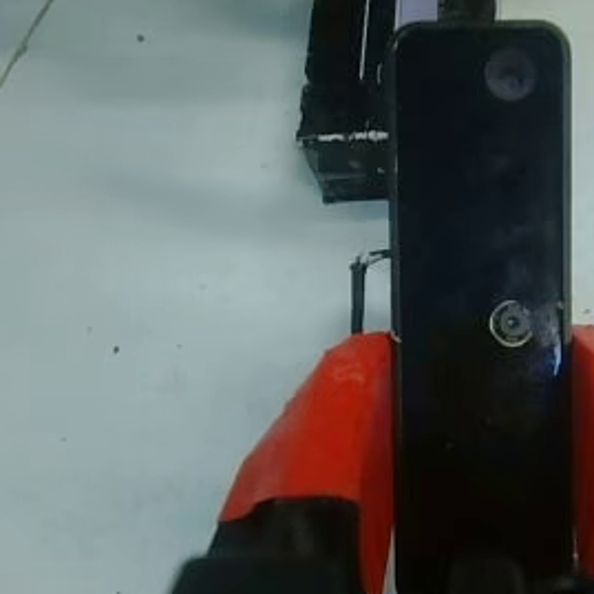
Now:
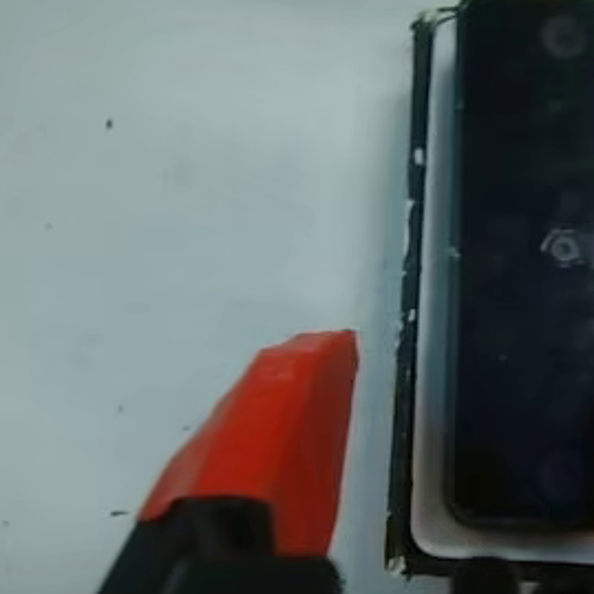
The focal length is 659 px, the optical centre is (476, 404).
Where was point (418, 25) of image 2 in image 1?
[355, 265]
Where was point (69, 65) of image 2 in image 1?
[83, 305]
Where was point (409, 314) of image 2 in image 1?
moved
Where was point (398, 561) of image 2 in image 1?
out of view
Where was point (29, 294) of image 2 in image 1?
[44, 498]
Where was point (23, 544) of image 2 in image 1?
out of view
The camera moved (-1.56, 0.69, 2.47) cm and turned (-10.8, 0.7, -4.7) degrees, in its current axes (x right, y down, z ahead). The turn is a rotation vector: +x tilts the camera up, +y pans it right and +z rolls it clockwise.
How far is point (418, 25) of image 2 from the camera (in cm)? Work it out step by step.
Match in image 1: (355, 265)
Lens distortion: small
With the camera's turn undone = (355, 265) rotated by (10.8, -0.7, 4.7) degrees = (357, 117)
Disparity in y = 117 - 25 = 92 px
Pixels from centre = 117 - 404 = -287 px
Depth = (focal length * move down - pixels from centre * move ahead) / disparity = (659 * 0.69 - (-287) * 2.47) / 92 = (454.71 - (-708.89)) / 92 = 1163.6 / 92 = 12.6 cm
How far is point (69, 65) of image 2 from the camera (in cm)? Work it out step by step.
Match in image 1: (83, 305)
Lens distortion: small
With the camera's turn undone = (83, 305) rotated by (10.8, -0.7, 4.7) degrees = (66, 136)
Disparity in y = 136 - 65 = 71 px
Pixels from centre = 136 - 404 = -268 px
Depth = (focal length * move down - pixels from centre * move ahead) / disparity = (659 * 0.69 - (-268) * 2.47) / 71 = (454.71 - (-661.96)) / 71 = 1116.67 / 71 = 15.7 cm
